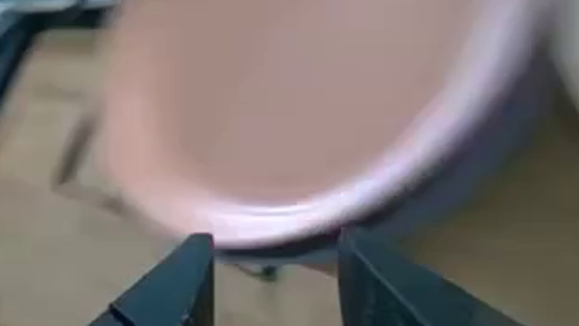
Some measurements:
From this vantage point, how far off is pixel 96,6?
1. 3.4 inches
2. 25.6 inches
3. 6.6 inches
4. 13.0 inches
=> 2
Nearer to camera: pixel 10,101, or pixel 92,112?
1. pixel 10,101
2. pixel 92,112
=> 2
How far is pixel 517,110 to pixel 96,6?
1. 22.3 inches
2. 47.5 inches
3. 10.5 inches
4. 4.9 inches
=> 1
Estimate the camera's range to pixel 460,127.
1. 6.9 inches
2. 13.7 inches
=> 1
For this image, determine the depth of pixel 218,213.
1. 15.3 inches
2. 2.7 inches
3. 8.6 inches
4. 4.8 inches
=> 3
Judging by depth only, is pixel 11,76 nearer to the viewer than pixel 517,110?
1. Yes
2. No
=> 2
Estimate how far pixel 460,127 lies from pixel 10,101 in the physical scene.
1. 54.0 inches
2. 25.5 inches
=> 2
